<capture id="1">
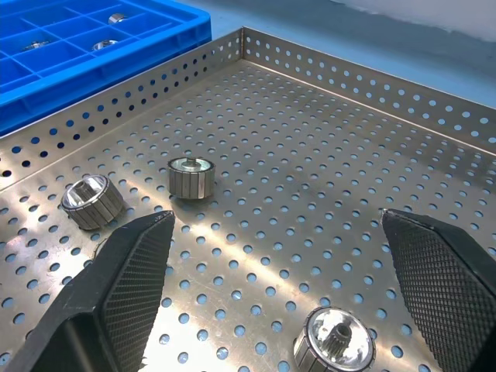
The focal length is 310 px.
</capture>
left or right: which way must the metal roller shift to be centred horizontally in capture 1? right
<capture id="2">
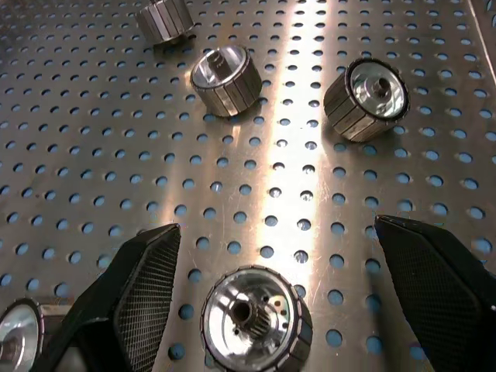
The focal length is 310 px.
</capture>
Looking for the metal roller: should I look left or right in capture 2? right
